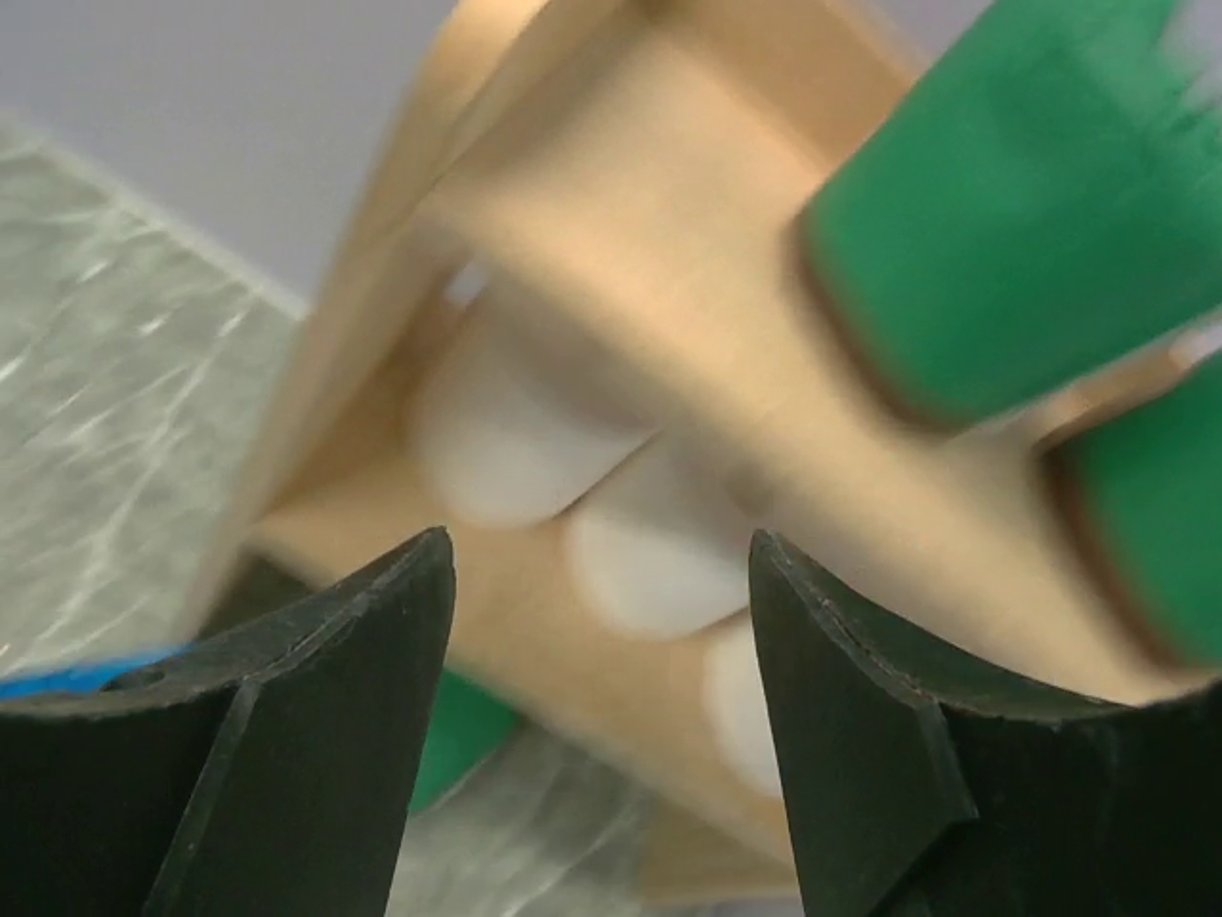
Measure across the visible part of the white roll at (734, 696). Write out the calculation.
Physical size ≈ 8.6 cm
Opposite edges: (722, 633), (751, 785)
Apparent size = √((751 - 722)² + (785 - 633)²) = 155 px
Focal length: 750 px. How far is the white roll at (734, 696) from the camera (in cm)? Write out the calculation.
Depth = focal length × physical size / apparent size = 750 × 8.6 / 155 = 41.6 cm
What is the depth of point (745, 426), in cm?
21.5
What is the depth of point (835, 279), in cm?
25.0
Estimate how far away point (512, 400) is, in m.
0.337
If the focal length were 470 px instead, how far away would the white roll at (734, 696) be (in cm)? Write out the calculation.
Depth = focal length × physical size / apparent size = 470 × 8.6 / 155 = 26.1 cm
